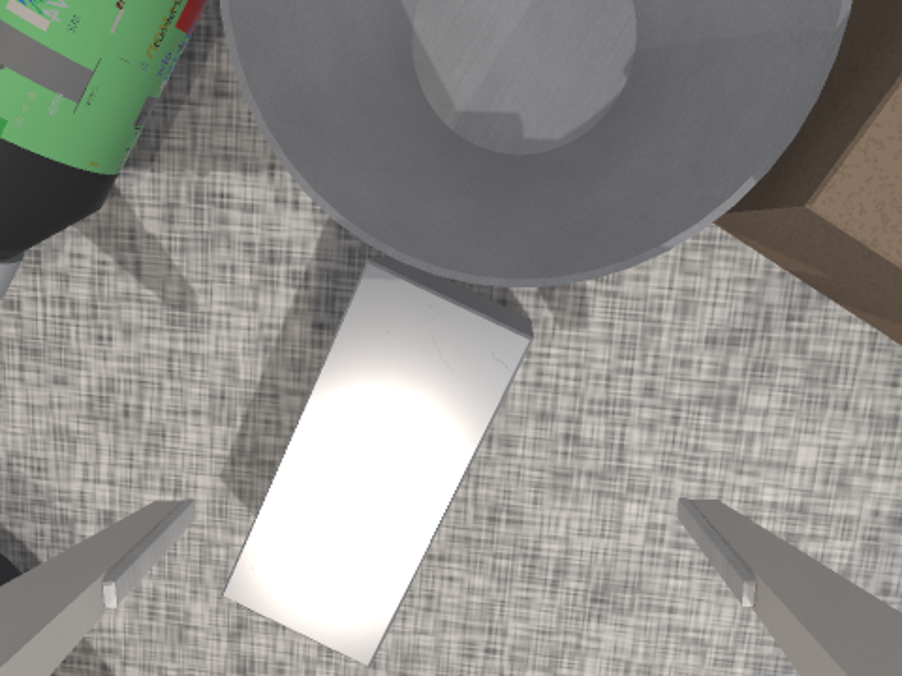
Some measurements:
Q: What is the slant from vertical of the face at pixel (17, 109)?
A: Approx. 53°.
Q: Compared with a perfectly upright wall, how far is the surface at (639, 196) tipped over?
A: Approx. 33°.
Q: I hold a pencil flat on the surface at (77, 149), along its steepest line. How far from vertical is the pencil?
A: Approx. 22°.
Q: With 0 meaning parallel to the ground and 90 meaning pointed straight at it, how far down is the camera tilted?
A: Approx. 79°.
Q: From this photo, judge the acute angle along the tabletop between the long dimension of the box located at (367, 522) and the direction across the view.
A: Approx. 65°.
